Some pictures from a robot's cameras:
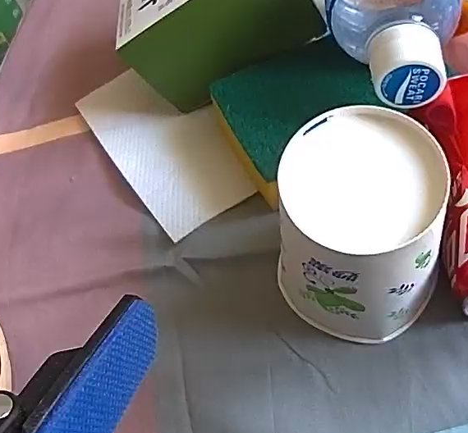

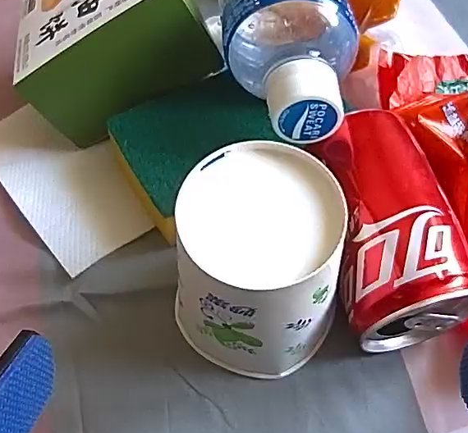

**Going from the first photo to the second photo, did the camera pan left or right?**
right

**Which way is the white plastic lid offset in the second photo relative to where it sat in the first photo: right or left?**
left

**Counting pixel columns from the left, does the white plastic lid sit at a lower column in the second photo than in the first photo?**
yes

